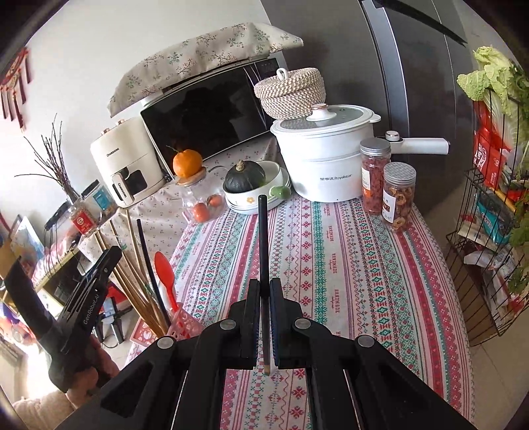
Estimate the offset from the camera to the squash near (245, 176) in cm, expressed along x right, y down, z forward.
[-4.7, -12.7, 45.1]

